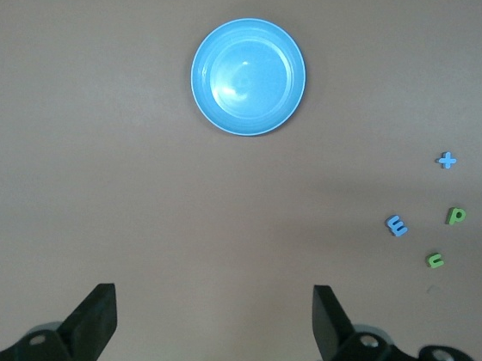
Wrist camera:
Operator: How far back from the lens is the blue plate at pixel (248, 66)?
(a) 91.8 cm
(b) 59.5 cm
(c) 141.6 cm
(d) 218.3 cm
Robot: b
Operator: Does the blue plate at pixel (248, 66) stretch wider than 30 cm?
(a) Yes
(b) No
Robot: b
